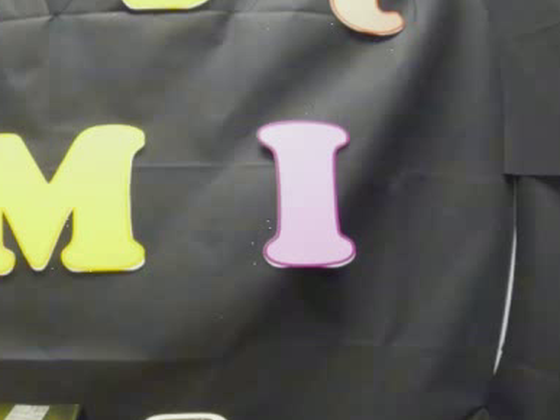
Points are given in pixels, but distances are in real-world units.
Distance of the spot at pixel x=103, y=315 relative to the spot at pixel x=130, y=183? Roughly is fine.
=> Just about 26 cm.
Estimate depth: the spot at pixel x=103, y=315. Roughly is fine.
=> It's 73 cm away.
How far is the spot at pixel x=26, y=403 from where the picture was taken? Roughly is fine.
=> Around 66 cm.
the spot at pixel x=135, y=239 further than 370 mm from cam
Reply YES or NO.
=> YES
